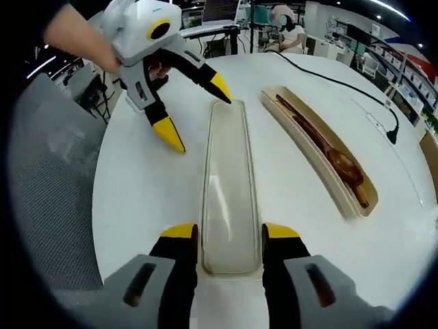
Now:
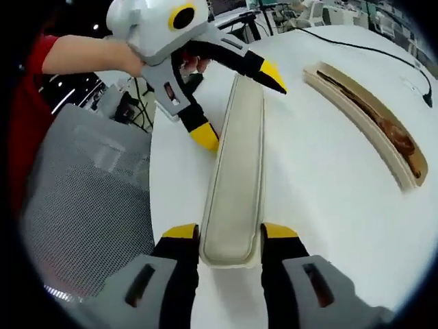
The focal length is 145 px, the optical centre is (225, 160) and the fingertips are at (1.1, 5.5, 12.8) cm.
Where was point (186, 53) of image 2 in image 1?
[155, 59]
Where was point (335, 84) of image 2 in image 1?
[291, 110]
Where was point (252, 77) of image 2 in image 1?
[204, 87]
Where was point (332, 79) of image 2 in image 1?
[289, 105]
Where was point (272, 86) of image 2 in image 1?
[219, 95]
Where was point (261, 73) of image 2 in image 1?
[211, 84]
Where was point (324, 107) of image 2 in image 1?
[272, 128]
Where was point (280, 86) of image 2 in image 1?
[226, 97]
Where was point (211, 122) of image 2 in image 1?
[171, 117]
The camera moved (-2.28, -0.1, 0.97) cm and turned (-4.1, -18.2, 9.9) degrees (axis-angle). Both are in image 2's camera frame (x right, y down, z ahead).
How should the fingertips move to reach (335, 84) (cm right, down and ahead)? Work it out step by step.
Same point in image 1: (291, 110)
Lens distortion: too large to triangulate
Depth by eye ≈ 15.3 cm
Right of the camera ≈ 17.2 cm
Down from the camera ≈ -11.8 cm
From the fingertips = (right, down, depth) − fingertips = (17.2, -11.8, 15.3) − (1.1, 5.5, 12.8) = (16.1, -17.3, 2.5) cm
Between the fingers? no
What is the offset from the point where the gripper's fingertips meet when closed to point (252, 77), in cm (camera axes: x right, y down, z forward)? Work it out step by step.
Same point in image 1: (204, 87)
Lens distortion: too large to triangulate
Depth by eye ≈ 14.7 cm
Right of the camera ≈ 3.2 cm
Down from the camera ≈ -9.6 cm
From the fingertips = (right, down, depth) − fingertips = (3.2, -9.6, 14.7) − (1.1, 5.5, 12.8) = (2.1, -15.1, 1.9) cm
Between the fingers? no
